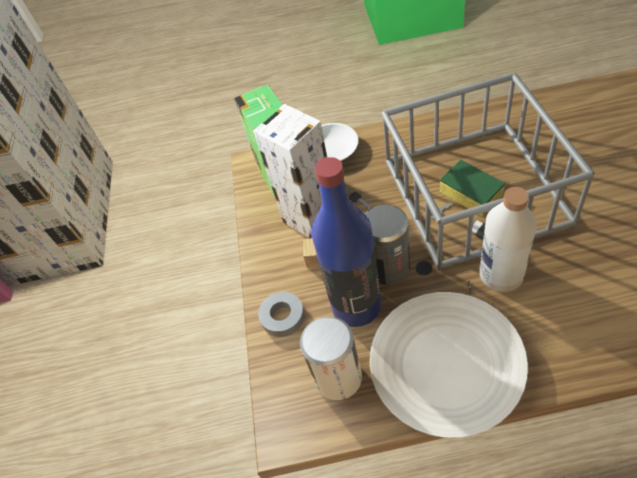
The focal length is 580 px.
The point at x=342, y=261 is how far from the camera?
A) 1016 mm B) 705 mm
B
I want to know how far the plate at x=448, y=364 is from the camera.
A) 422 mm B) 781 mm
B
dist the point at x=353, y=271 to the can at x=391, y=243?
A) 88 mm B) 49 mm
A
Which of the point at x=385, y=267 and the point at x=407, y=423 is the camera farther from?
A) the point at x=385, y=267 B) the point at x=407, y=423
A
